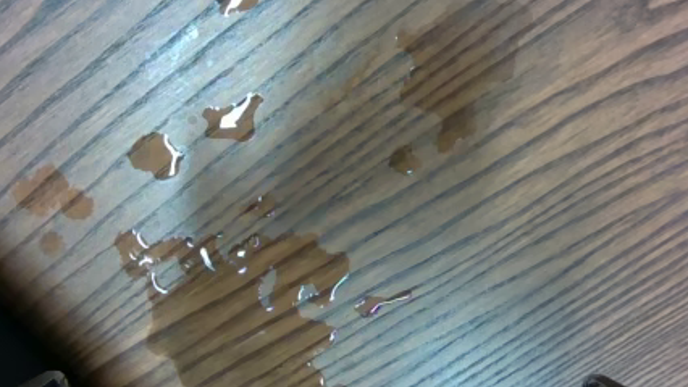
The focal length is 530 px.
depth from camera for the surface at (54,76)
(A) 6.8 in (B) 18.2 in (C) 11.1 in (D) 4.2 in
A
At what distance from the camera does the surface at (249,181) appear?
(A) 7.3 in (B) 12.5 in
A
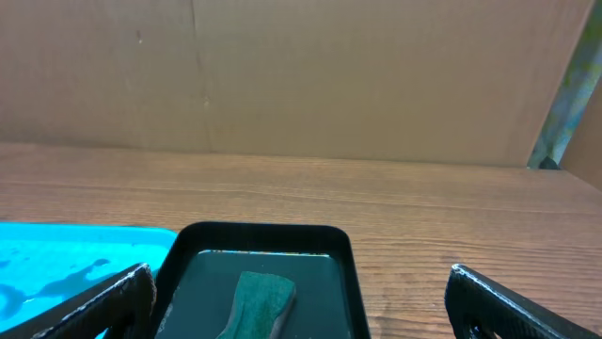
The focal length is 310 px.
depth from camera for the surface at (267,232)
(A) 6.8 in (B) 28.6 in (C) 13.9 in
C
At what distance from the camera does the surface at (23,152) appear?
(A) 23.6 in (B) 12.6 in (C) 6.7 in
A
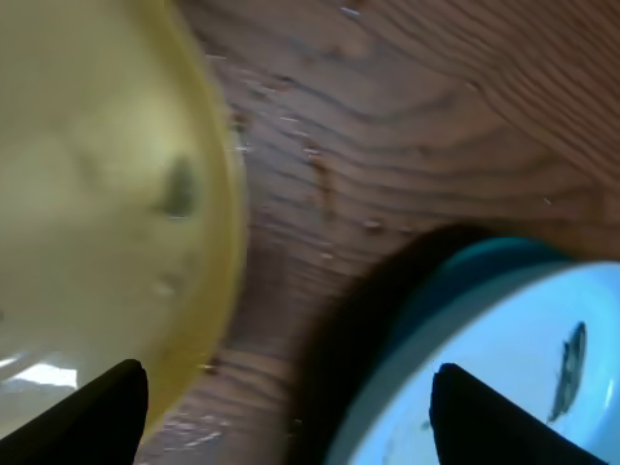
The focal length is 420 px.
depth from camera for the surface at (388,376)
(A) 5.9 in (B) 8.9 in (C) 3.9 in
A
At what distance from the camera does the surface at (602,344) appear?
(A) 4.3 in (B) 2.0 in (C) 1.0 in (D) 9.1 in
D
